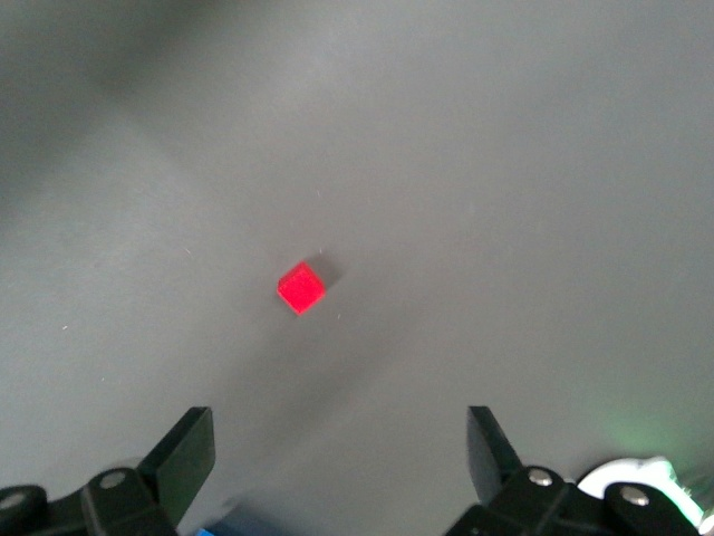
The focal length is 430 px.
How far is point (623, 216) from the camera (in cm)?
51.0
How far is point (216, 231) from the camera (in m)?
0.455
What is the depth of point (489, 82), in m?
0.447
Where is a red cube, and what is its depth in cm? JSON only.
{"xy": [301, 287], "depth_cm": 46.6}
